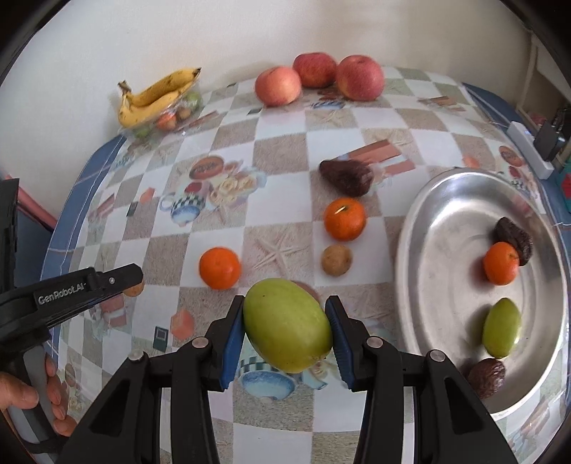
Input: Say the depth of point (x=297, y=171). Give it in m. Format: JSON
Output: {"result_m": 0.223}
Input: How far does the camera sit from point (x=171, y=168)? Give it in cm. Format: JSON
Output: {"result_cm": 28.0}
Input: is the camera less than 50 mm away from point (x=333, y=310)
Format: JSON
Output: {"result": false}
